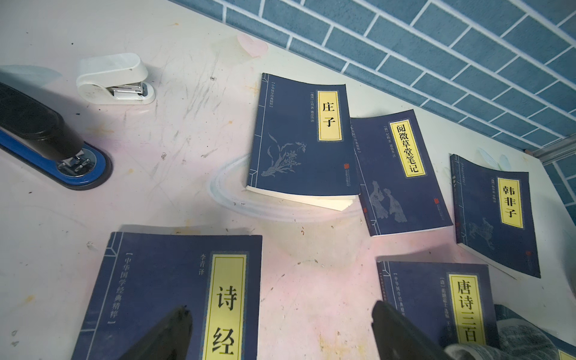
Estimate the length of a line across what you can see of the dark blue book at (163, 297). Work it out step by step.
Real span ≈ 12.8 cm
Endpoints: (91, 296), (258, 299)
Span in pixels = √((258 - 91)² + (299 - 296)²) = 167 px
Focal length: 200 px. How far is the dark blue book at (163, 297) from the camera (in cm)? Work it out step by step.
Depth = focal length × real span / span in pixels = 200 × 12.8 / 167 = 15.3 cm
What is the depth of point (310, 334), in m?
0.198
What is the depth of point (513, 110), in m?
0.462
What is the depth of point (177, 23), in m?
0.297
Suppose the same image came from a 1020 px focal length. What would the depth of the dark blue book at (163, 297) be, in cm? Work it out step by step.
Depth = focal length × real span / span in pixels = 1020 × 12.8 / 167 = 78.2 cm
